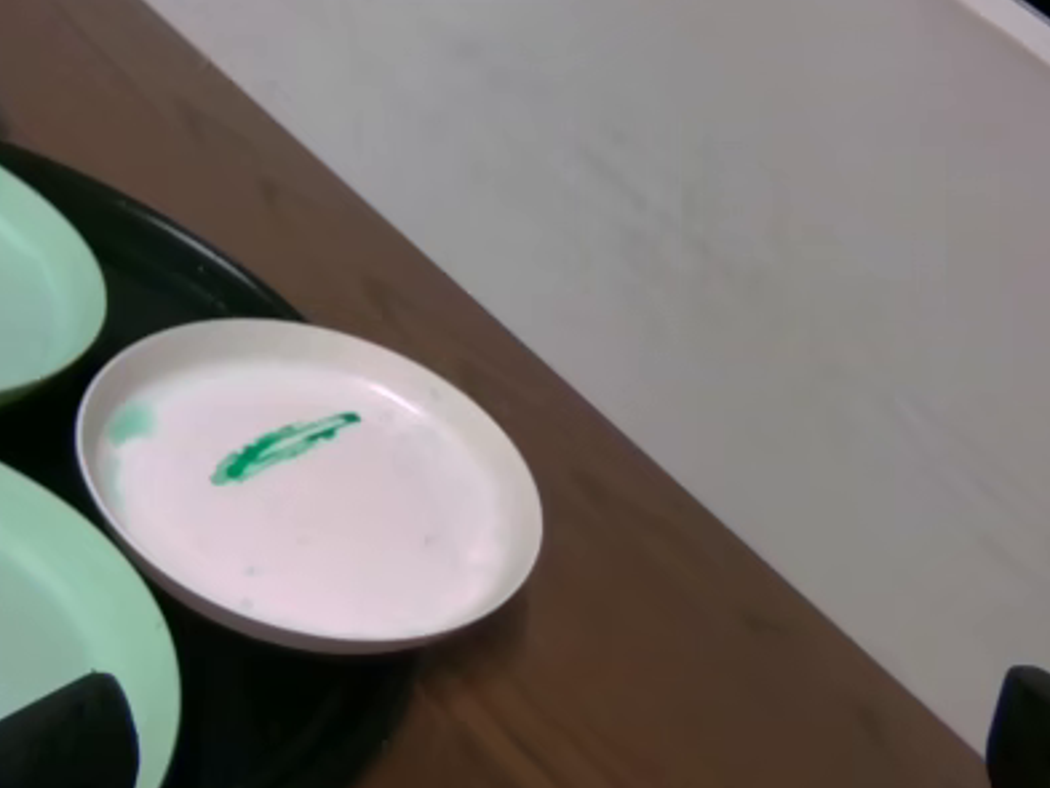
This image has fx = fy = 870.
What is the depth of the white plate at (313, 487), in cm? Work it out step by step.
Physical size ≈ 18.8 cm
Edge pixels: (79, 423), (536, 553)
Size in the image = sqrt((536 - 79)^2 + (553 - 423)^2) = 475 px
Depth = focal length * physical size / size in the image = 870 * 18.8 / 475 = 34.4 cm
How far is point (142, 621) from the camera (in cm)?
25.7
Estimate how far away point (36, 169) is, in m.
0.41
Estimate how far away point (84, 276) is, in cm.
36.8
